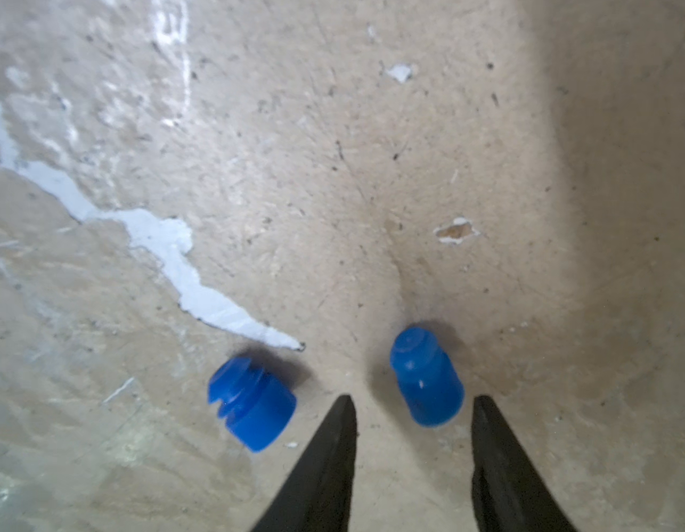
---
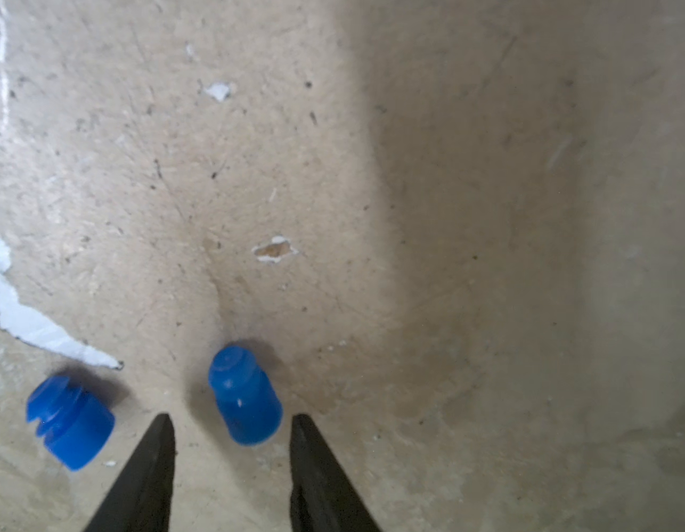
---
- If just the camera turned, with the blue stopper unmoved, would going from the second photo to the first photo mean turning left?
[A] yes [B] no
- A
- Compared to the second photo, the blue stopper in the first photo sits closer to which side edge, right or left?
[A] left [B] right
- B
